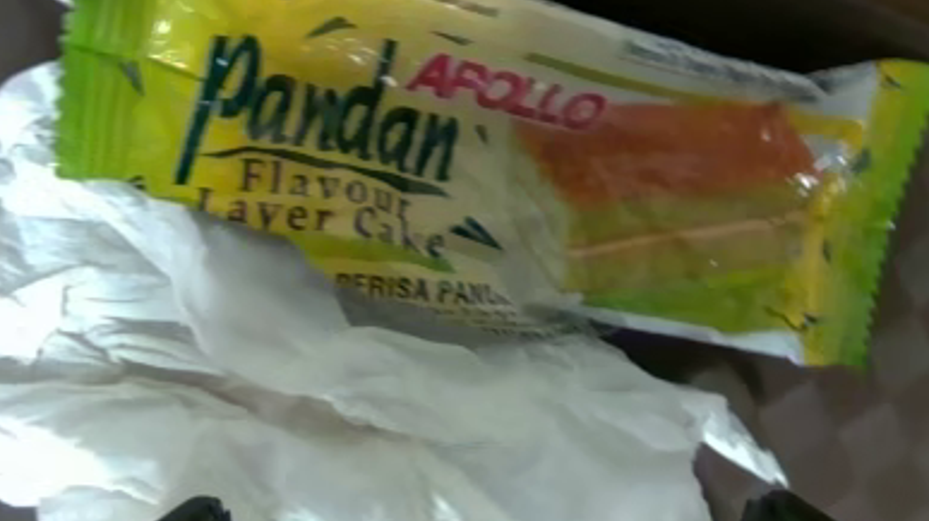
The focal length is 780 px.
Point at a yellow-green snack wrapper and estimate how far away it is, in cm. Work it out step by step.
Position in the image: (529, 166)
Edges: (66, 39), (887, 241)
Size in pixels = √((887 - 66)² + (241 - 39)²) = 845 px
Real size ≈ 13.5 cm
Distance from the camera = focal length · real size / size in pixels = 780 · 13.5 / 845 = 12.5 cm
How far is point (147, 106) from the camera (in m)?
0.114
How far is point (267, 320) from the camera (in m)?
0.118
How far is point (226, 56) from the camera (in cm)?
11.4
